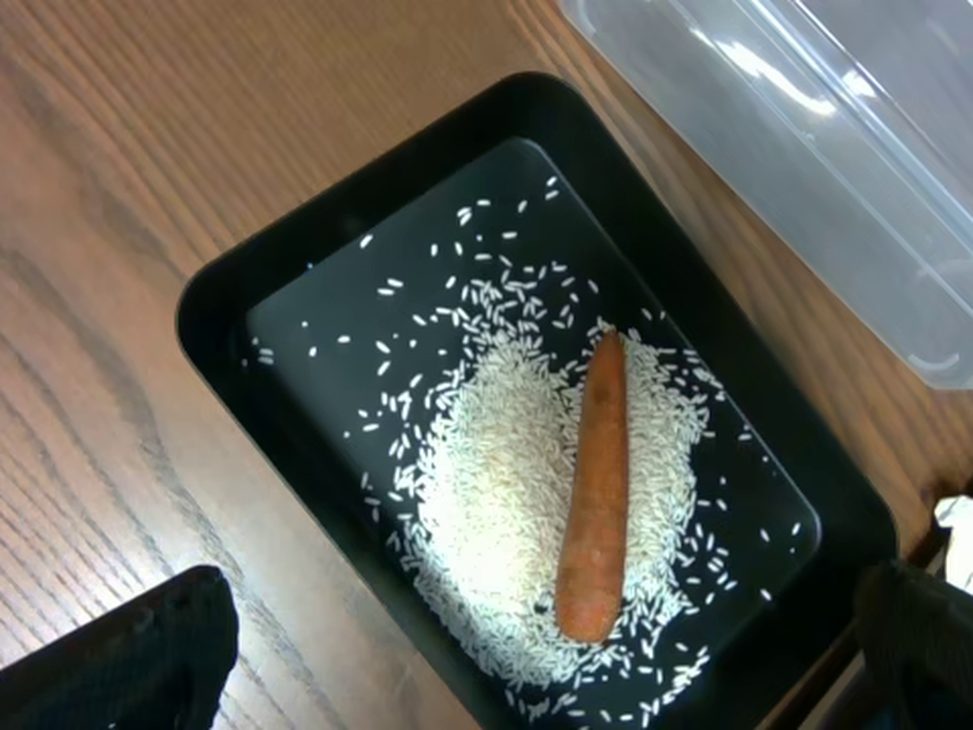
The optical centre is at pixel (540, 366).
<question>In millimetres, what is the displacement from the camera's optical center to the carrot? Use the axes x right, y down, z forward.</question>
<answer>(20, 76, 264)</answer>
